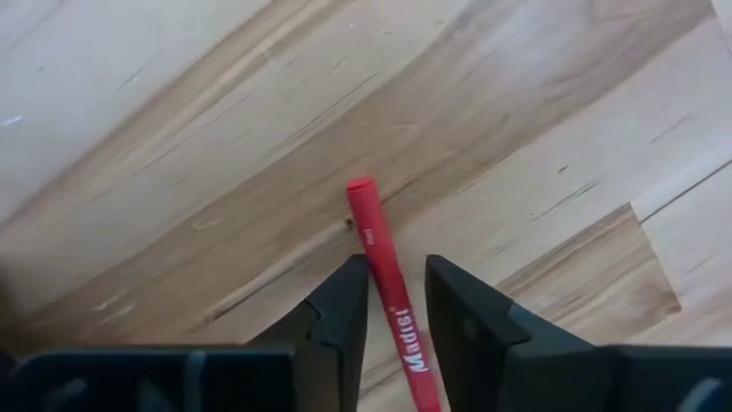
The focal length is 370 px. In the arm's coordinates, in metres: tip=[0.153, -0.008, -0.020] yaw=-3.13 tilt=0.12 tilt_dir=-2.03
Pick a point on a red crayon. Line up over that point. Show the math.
Red crayon: at (372, 223)
Spot straight below the gripper: (402, 273)
Gap right in the picture ≈ -0.010 m
Gap up in the picture ≈ 0.018 m
Picture right, in the arm's axes = (cos(yaw), sin(yaw)) = (cos(-3.13), sin(-3.13)) = (-1.000, -0.012)
Picture up, in the arm's axes = (-sin(yaw), cos(yaw)) = (0.012, -1.000)
Move = gap right × picture right + gap up × picture up = -0.010 × (-1.000, -0.012) + 0.018 × (0.012, -1.000) = (0.010, -0.018) m
New position = tip + move = (0.153, -0.008) + (0.010, -0.018) = (0.163, -0.026) m
Length of the move = √(0.010² + (-0.018)²) = 0.021 m
Lined up already (within 0.02 m)? 0.021 ≥ 0.02, so no
